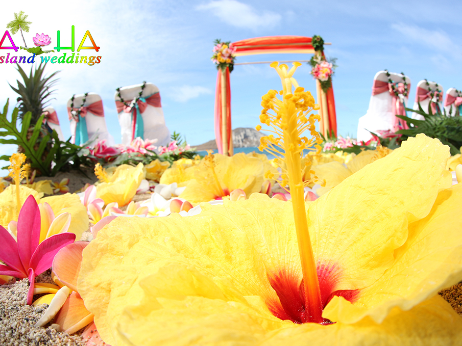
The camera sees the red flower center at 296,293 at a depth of 14cm.
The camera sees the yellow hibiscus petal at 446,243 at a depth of 12cm.
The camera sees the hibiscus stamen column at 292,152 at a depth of 14cm.
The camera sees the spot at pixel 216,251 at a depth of 14cm.
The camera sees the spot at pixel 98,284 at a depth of 13cm.
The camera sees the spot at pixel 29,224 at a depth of 16cm.
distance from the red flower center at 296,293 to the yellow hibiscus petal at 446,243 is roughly 5cm
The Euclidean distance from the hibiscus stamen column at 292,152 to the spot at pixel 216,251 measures 4cm.
